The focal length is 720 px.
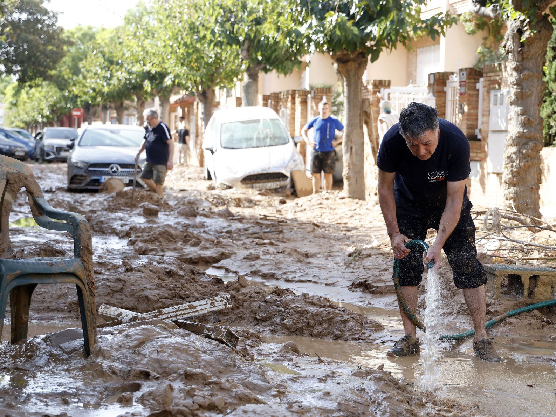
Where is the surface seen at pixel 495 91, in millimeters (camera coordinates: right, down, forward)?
(4274, -2299, 14142)

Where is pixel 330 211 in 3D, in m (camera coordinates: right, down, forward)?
(0.97, 0.05, 13.15)

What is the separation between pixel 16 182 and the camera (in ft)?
14.9

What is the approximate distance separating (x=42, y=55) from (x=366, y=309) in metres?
37.9

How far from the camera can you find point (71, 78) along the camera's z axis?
52661 millimetres

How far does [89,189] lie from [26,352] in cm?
1307

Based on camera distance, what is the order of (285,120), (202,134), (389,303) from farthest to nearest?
1. (202,134)
2. (285,120)
3. (389,303)

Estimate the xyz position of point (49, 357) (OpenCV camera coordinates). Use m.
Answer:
(-1.27, 0.83, 3.97)

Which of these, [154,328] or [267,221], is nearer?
[154,328]

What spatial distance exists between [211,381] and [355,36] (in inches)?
391

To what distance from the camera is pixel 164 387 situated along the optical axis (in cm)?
341

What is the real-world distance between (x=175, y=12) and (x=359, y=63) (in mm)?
14121

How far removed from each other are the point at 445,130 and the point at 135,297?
2897mm

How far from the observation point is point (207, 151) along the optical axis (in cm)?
1814

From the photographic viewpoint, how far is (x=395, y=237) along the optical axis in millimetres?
4843

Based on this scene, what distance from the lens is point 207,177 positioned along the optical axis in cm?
1957

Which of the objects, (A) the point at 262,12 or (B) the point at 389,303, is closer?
(B) the point at 389,303

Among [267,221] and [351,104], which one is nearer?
[267,221]

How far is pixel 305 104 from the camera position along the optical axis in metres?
22.8

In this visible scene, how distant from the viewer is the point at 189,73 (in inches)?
986

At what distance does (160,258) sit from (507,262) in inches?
141

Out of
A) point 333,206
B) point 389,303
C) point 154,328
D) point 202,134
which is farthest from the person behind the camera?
point 202,134

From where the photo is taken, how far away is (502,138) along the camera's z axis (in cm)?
1392
